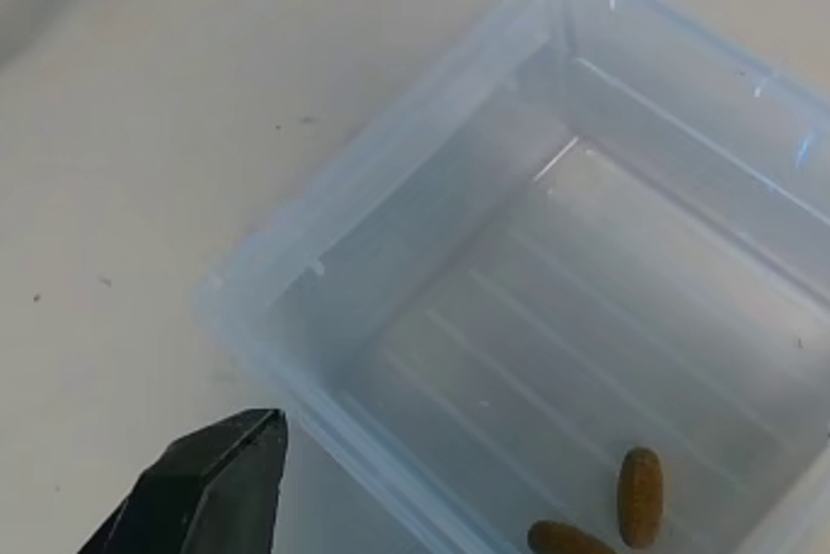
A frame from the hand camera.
Q: distance between the box near (608, 330) and the medicine near (642, 499) in m? Format: JSON

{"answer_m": 0.04}

How wide should I open the fingers to get around the box near (608, 330) in m? Format: JSON

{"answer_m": 0.11}

Between the box near (608, 330) and the table near (15, 170), which is at greater depth? Format: JSON

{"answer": "table"}

